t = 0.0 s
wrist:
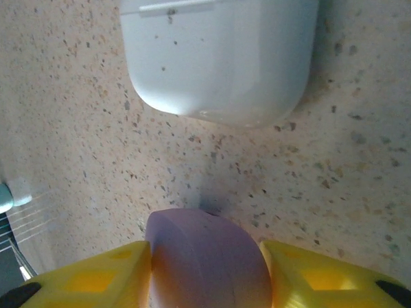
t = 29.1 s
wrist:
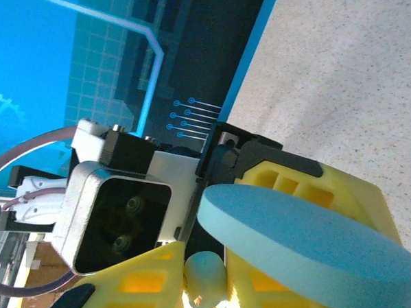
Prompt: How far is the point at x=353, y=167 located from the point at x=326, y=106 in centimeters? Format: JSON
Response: {"estimate_cm": 11.5}

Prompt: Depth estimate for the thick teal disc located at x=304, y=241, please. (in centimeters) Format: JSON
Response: {"estimate_cm": 6.0}

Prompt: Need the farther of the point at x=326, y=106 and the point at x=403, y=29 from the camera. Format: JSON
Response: {"estimate": "point at x=326, y=106"}

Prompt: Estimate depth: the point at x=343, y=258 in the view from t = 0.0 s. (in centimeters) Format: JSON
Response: {"estimate_cm": 8.0}

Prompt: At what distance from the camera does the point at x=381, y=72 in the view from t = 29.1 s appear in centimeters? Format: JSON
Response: {"estimate_cm": 36.2}

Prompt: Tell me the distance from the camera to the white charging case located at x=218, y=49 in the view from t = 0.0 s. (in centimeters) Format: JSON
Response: {"estimate_cm": 6.0}

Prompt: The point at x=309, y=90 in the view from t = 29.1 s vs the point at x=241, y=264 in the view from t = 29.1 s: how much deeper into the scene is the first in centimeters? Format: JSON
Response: {"estimate_cm": 40.5}

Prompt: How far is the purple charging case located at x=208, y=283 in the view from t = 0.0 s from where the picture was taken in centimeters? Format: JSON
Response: {"estimate_cm": 7.4}

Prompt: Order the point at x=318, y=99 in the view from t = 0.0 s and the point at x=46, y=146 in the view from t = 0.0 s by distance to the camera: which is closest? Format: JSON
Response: {"estimate": "point at x=318, y=99 in the view from t = 0.0 s"}

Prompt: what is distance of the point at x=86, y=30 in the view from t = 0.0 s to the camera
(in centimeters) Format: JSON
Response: {"estimate_cm": 13.2}

